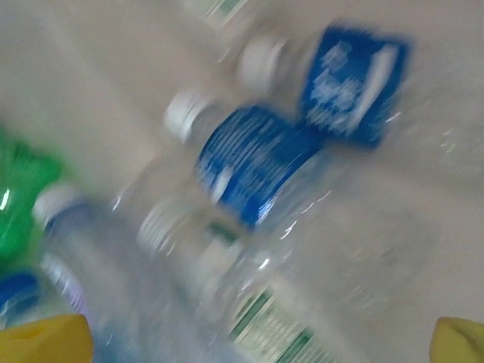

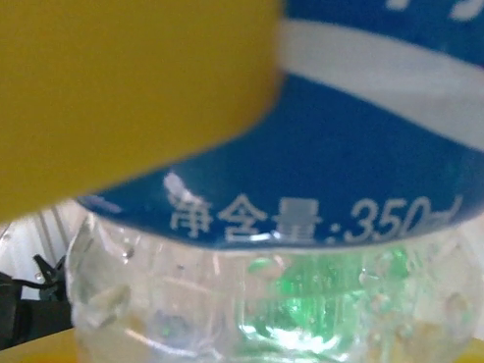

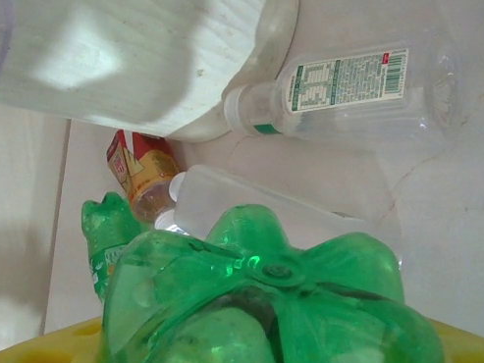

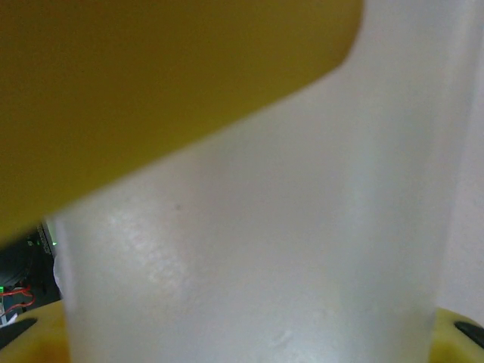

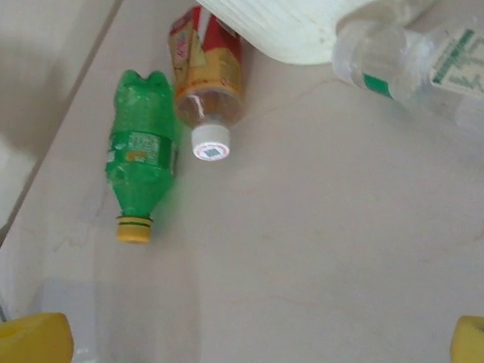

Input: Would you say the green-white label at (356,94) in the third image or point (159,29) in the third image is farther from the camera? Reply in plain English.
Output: I'd go with point (159,29) in the third image.
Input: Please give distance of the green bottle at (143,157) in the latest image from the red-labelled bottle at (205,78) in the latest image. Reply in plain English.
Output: Somewhere around 0.090 m.
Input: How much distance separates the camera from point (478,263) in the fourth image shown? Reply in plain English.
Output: Maybe 0.172 m.
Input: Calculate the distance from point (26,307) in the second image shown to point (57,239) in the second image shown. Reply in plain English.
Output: It's about 0.166 m.
